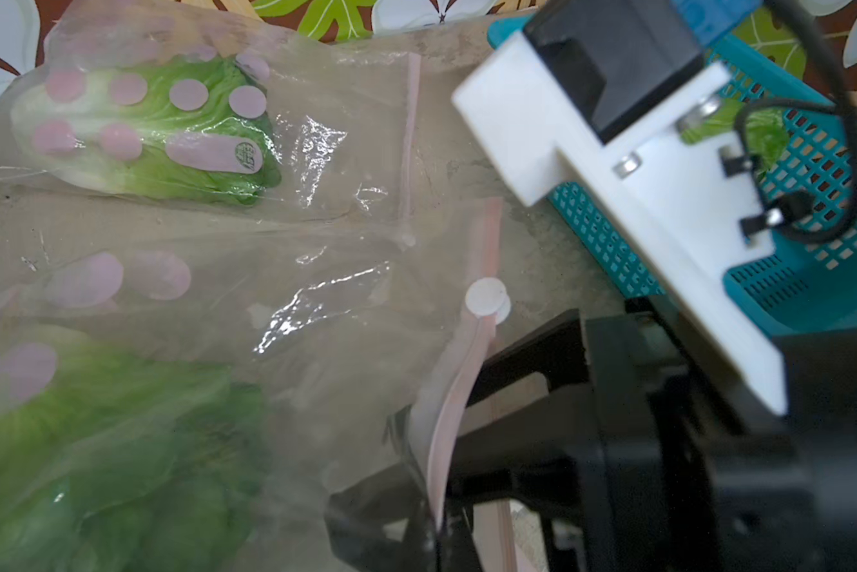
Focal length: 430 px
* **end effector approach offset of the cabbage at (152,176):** 267mm
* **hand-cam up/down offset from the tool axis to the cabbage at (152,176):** 5mm up
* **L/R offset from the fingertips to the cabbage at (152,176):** 220mm left
